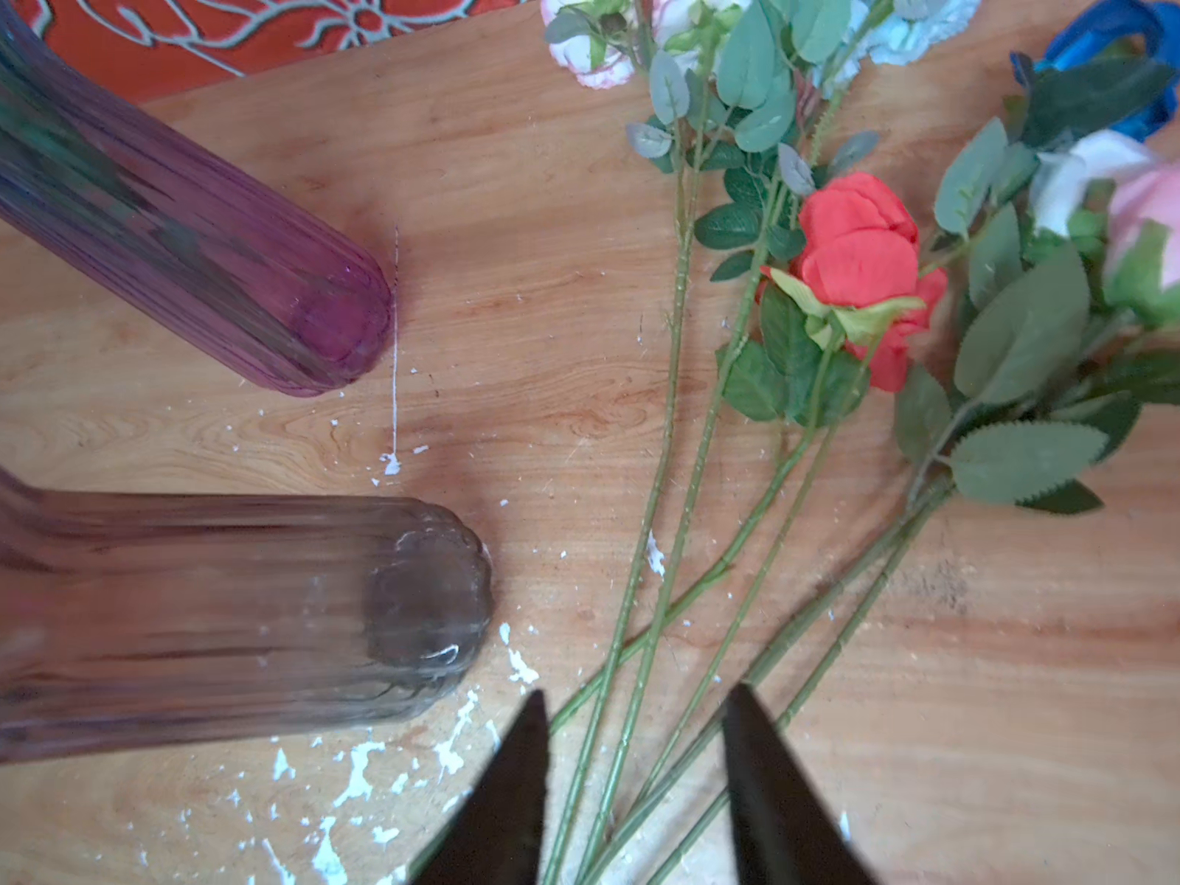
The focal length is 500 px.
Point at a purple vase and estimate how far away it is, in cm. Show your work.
Location: (148, 213)
Endpoints: (94, 279), (190, 141)
Size in the image = √((190 − 94)² + (279 − 141)²) = 168 px
Physical size ≈ 7.4 cm
Distance from the camera = focal length × physical size / size in the image = 500 × 7.4 / 168 = 22.0 cm
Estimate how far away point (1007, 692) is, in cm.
21.4
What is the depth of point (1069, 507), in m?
0.224
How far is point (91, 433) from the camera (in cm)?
37.9
